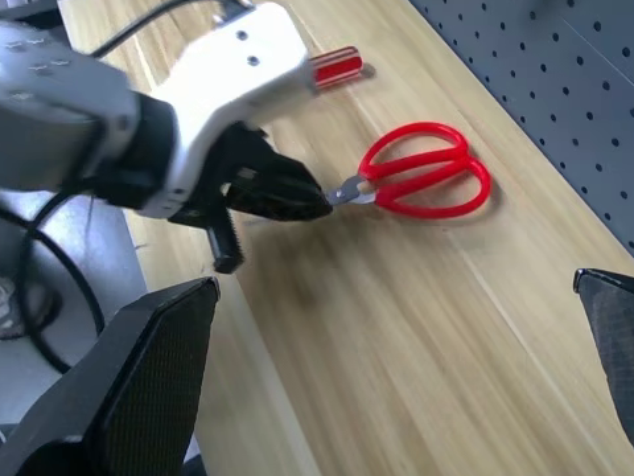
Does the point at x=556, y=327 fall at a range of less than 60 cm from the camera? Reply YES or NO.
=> YES
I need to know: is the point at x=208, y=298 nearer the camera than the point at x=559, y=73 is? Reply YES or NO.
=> YES
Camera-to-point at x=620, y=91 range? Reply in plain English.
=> From where the picture was taken, the point at x=620, y=91 is about 28.3 cm away.
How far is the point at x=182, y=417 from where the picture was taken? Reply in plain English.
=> The point at x=182, y=417 appears at a camera distance of 8.4 cm.
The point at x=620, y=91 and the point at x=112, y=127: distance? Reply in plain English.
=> distance from the point at x=620, y=91 to the point at x=112, y=127 is roughly 26.6 cm
